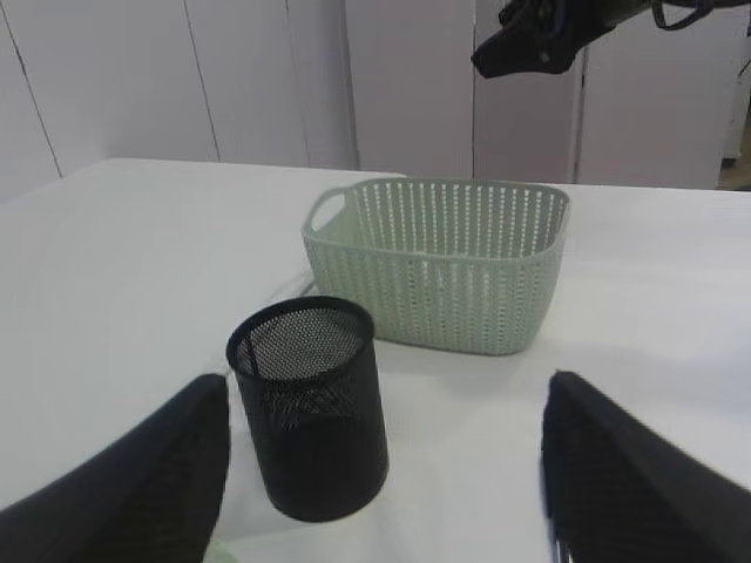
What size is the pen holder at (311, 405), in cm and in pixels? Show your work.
Real span ~ 13.3 cm
Opposite edges: (295, 298), (320, 523)
Span in the image = sqrt((320 - 295)**2 + (523 - 298)**2) = 226 px
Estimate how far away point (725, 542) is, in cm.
6.4
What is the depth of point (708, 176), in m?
1.631
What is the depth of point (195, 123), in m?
1.265
